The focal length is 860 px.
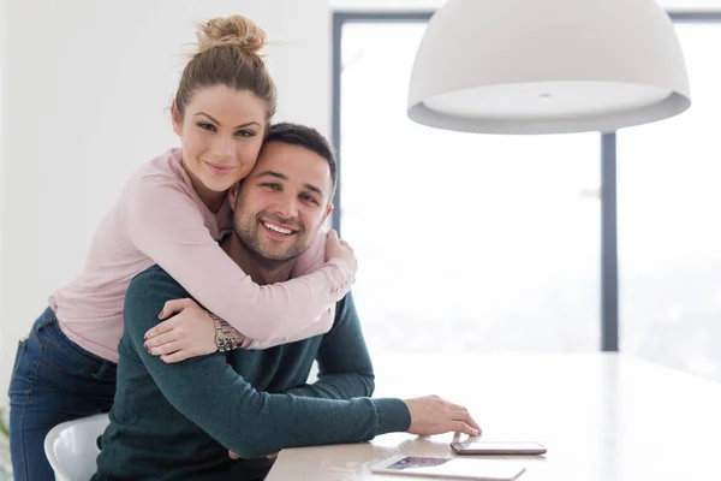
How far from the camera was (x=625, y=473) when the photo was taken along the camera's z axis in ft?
4.26

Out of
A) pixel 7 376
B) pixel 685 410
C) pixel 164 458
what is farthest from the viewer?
pixel 7 376

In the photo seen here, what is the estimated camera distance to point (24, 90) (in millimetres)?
4348

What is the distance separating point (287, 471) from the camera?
4.29ft

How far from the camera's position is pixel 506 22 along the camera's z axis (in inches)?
63.3

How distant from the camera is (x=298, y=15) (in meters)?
4.43

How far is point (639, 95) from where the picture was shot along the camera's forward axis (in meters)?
1.94

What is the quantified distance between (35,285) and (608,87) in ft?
10.8

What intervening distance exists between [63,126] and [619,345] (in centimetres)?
322

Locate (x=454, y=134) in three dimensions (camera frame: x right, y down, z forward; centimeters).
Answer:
(51, -57, 464)

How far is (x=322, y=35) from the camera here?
175 inches

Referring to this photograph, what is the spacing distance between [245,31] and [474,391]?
104 cm

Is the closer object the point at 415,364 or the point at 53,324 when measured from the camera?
the point at 53,324

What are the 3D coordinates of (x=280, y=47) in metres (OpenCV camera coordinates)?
(-0.41, -0.99, 4.44)

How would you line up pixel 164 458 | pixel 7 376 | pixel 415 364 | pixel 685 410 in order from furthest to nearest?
pixel 7 376 → pixel 415 364 → pixel 685 410 → pixel 164 458

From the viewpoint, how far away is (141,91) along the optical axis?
4.38 m

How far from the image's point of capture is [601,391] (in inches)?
85.6

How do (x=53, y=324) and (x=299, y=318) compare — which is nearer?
(x=299, y=318)

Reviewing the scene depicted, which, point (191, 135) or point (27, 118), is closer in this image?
point (191, 135)

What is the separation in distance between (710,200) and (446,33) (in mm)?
3568

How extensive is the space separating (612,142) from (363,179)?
138 centimetres

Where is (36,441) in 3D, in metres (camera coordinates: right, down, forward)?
(-0.76, 0.47, 2.02)

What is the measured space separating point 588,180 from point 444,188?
0.81m
